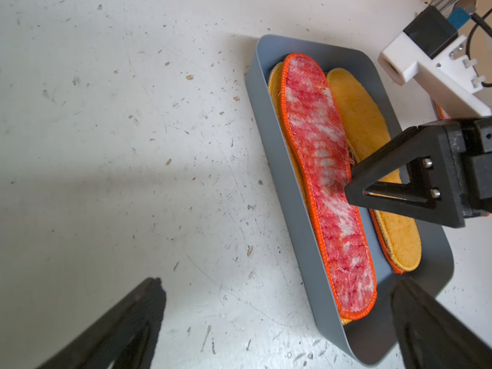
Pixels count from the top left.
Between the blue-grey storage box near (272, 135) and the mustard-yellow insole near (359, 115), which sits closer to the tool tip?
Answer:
The blue-grey storage box
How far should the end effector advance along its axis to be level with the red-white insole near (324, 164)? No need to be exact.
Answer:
0.12 m
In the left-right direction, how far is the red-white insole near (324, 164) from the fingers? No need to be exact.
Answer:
0.04 m right
